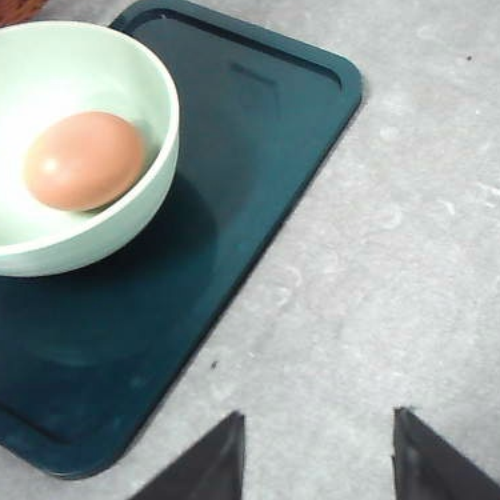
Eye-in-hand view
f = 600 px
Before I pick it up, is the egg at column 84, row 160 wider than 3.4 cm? Yes.
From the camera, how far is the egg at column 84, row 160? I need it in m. Close to 0.275 m.
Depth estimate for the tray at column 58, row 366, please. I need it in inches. Its depth is about 10.7 in.
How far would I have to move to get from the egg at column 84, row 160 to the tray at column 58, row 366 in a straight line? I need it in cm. It comes to 9.4 cm.
